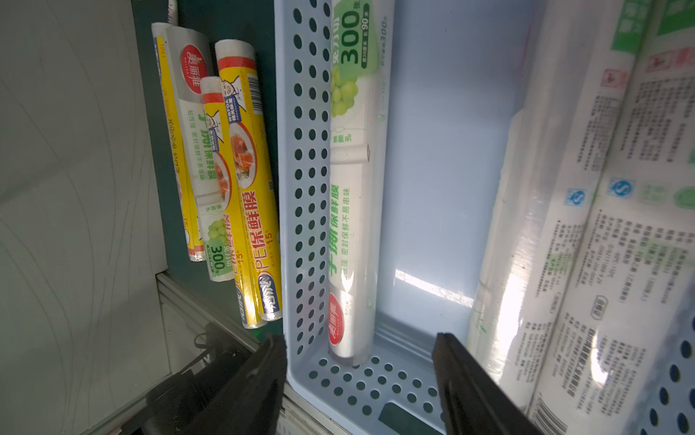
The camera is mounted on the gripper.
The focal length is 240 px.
Along the hand's own axes, what displacement gets it to the light blue basket at (459,42) in meters? Roughly is fine.

For the jaws to reach the light blue basket at (459,42), they need to travel 0.07 m right, 0.11 m up and 0.16 m forward.

